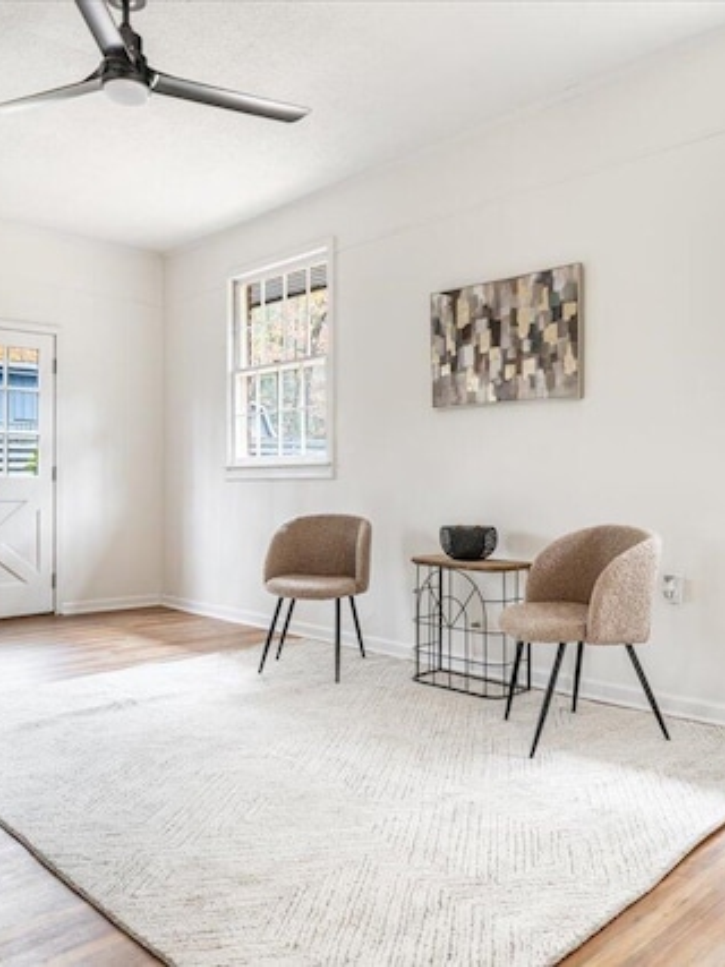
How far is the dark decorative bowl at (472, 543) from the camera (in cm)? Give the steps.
Edge pixels: (439, 541), (498, 541)
True span: about 28.3 cm
Span in pixels = 498 - 439 = 59 px
Focal length: about 790 px
Distance from the camera = focal length * true span / span in pixels = 790 * 28.3 / 59 = 378.9 cm
